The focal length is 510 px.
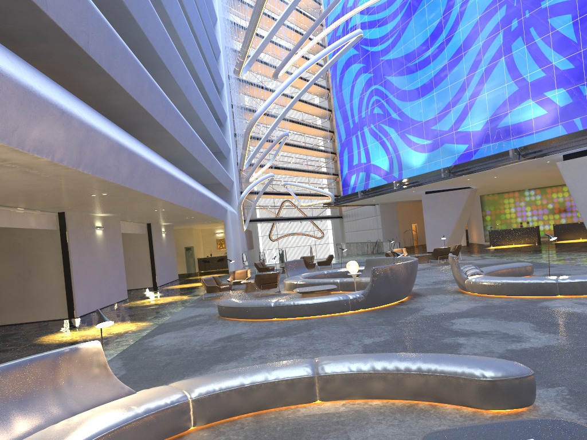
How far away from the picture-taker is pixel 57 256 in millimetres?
16302

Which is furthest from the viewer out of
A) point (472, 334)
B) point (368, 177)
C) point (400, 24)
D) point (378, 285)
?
point (368, 177)

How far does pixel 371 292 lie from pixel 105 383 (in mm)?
7527

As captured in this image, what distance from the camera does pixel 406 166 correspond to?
32791 mm

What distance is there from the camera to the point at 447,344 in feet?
25.2

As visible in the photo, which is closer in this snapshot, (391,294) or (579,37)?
(391,294)

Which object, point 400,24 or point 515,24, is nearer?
point 515,24

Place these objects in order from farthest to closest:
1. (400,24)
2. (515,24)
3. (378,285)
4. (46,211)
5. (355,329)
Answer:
(400,24) → (515,24) → (46,211) → (378,285) → (355,329)

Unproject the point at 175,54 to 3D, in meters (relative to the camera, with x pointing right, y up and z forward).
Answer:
(-4.43, 6.87, 19.11)

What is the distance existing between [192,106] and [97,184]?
1408cm

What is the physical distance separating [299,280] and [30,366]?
12.8 meters

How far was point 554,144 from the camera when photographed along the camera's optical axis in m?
19.8

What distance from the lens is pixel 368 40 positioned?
35979 millimetres

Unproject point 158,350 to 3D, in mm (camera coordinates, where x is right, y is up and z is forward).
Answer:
(-2512, -2114, 9454)

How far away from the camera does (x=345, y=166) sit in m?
41.4

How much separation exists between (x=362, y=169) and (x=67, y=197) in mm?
28384

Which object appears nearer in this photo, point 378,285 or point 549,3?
point 378,285

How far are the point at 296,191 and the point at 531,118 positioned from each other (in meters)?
32.1

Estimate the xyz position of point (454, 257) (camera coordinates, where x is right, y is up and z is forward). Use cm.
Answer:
(412, -52, 1298)

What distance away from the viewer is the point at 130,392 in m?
5.23

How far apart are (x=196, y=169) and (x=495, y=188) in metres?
20.4

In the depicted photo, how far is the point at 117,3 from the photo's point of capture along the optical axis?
14856mm

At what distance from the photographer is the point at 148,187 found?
45.3 ft
